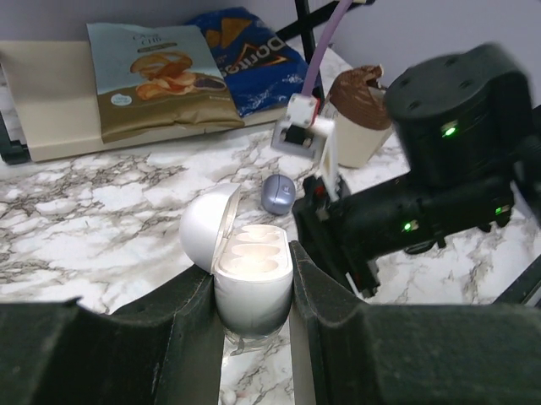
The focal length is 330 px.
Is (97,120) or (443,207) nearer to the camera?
(443,207)

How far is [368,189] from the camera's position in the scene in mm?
262

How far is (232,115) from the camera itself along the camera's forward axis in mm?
487

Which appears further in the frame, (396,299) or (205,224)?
(396,299)

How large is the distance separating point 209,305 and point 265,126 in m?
0.521

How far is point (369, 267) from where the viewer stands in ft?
0.828

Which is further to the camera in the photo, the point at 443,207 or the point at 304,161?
the point at 304,161

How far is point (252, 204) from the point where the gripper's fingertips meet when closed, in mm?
311

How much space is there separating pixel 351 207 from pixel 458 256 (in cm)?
35.4

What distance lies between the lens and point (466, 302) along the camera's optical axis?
1.493 feet

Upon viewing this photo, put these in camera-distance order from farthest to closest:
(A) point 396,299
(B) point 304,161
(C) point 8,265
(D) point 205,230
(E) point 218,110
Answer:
1. (B) point 304,161
2. (E) point 218,110
3. (A) point 396,299
4. (C) point 8,265
5. (D) point 205,230

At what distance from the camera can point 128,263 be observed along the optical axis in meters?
0.356

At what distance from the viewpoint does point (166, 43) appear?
53.4 cm

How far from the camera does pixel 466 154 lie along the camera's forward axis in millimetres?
191

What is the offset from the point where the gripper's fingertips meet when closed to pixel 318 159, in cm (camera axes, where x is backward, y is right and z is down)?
(-10.3, 4.1, -5.4)

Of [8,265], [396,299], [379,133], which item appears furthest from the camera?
[379,133]

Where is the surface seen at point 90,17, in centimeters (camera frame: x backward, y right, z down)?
(-54.7, -30.6, -31.7)

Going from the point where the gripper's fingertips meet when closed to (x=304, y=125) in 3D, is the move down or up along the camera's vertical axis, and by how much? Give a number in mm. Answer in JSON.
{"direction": "up", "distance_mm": 77}

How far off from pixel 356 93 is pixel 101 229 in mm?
386

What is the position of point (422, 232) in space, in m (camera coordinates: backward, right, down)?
(-0.238, 0.108, 0.019)

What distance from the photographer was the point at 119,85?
47.9 centimetres

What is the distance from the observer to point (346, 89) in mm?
491

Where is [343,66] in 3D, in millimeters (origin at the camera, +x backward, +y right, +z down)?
(-844, 181, -360)

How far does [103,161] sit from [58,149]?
0.052 meters

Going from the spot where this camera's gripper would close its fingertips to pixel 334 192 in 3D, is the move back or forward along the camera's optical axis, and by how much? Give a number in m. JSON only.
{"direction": "forward", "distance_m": 0.100}

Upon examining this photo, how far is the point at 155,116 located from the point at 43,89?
0.161 meters

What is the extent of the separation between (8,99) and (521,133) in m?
0.581
